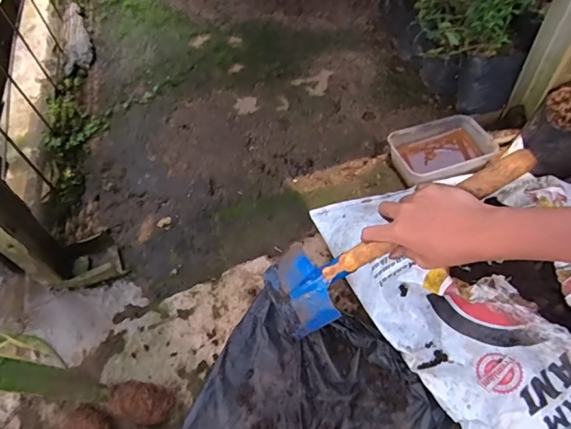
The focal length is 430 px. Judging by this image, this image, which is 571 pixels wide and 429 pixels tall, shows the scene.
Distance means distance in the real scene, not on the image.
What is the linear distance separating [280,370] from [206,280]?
0.199 m

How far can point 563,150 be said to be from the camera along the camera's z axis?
69.4 cm

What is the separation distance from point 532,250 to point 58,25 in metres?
1.303

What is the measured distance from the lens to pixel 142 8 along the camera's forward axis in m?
1.268

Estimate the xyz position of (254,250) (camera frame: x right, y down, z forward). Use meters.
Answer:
(-0.054, 0.063, 0.755)

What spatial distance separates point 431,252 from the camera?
0.423 meters

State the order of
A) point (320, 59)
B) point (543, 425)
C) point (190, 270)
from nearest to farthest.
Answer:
point (543, 425) → point (190, 270) → point (320, 59)

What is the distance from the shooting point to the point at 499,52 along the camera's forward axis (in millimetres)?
800

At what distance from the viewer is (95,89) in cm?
108.3

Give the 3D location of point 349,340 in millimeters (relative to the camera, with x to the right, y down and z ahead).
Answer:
(94, 184, 630)

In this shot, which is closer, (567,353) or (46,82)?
(567,353)

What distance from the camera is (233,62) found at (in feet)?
3.544

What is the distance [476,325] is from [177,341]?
1.430ft

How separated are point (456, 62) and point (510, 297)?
1.663 feet

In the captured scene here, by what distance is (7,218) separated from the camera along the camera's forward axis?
64.3cm

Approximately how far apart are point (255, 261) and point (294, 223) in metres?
0.098

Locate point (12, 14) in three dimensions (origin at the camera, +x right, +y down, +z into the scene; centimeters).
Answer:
(-59.5, -43.7, 93.9)

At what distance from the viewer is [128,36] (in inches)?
47.79

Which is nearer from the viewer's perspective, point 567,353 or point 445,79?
point 567,353

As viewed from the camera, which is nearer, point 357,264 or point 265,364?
point 357,264

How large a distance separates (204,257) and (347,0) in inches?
34.85

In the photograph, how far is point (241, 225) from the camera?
0.794m

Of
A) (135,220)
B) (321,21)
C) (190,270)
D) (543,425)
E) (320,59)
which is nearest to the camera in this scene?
(543,425)
